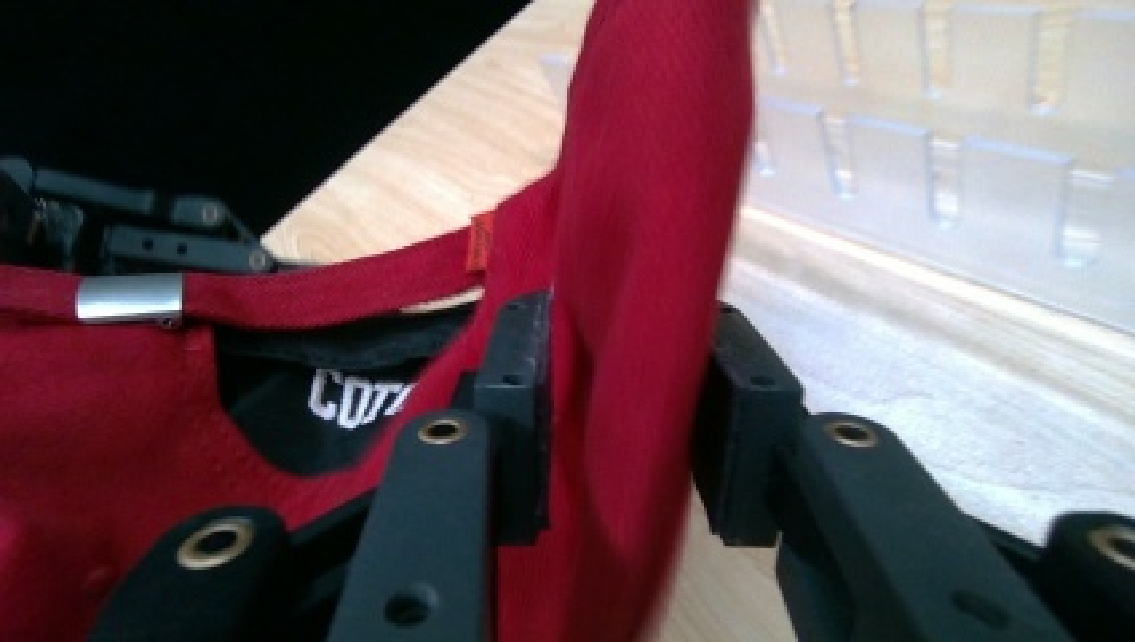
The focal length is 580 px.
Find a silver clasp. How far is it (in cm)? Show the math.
Location: (129, 298)
Edges: (129, 276), (129, 322)
Size in the image = 322 - 276 = 46 px
Physical size: about 1.3 cm
Depth = focal length * physical size / size in the image = 580 * 1.3 / 46 = 16.4 cm
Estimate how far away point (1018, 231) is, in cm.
18.9
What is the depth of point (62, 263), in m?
0.169
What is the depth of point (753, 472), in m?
0.078
